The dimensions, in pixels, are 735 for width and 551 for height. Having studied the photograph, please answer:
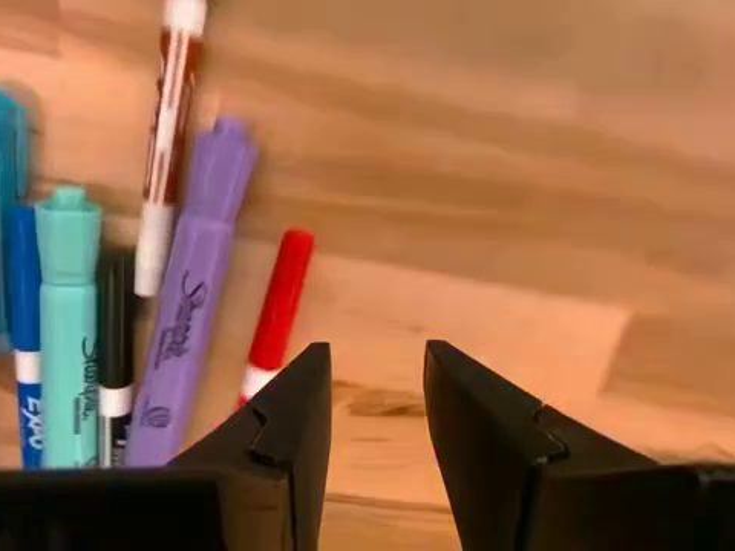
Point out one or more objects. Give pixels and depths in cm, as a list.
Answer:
- red marker (277, 312): 15.9 cm

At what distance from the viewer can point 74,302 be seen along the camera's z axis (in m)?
0.148

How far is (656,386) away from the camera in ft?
0.579

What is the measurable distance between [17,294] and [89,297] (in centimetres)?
2.4

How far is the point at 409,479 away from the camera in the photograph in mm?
187

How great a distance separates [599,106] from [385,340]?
97 millimetres

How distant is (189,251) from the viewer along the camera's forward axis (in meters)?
0.144

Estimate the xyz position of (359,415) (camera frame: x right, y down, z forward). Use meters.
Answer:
(-0.003, 0.050, 0.179)

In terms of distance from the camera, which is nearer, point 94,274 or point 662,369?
point 94,274

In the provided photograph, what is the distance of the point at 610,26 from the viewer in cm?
14.4

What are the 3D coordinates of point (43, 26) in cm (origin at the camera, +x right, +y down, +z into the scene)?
(-9.6, -7.4, 14.0)

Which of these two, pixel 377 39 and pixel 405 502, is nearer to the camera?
pixel 377 39

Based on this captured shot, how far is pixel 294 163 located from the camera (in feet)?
0.502

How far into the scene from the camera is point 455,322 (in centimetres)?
16.9

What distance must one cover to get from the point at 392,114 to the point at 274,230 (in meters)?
0.051

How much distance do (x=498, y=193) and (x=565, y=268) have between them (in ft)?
0.110

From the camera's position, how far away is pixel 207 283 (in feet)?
0.484
